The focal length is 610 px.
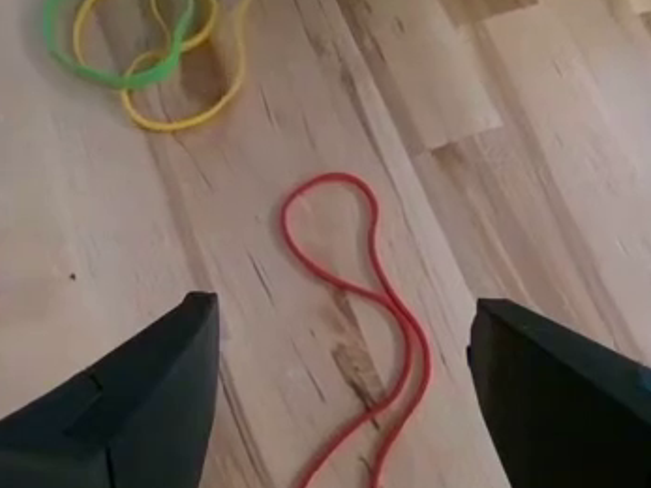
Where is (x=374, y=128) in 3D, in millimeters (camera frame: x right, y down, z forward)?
(19, -45, 237)

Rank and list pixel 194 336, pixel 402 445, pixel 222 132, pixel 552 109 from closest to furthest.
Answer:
pixel 194 336 → pixel 402 445 → pixel 222 132 → pixel 552 109

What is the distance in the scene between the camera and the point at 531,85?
0.253 m

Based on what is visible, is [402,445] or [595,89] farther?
[595,89]

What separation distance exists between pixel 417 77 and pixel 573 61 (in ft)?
0.231

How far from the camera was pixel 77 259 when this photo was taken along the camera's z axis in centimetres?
20.6

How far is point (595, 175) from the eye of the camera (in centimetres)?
24.5

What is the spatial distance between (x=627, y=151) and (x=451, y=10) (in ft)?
0.305

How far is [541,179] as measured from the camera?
0.242m

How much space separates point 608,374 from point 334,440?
0.139 metres

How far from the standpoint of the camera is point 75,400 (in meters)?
0.066

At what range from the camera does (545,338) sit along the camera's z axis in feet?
0.285

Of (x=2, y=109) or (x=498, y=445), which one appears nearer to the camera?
(x=498, y=445)

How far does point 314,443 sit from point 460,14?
0.183 metres

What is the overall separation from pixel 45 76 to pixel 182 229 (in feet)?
0.267

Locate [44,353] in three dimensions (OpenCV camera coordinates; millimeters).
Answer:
(-92, 36, 196)

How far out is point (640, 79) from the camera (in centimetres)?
26.2

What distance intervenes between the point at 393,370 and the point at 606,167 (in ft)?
0.397

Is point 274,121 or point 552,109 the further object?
point 552,109

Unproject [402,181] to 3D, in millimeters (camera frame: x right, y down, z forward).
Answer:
(29, -24, 232)

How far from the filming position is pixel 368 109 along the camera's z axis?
23.9 cm

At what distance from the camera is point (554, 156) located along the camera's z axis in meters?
0.245

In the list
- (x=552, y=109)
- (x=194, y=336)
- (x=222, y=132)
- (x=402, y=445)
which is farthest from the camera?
(x=552, y=109)
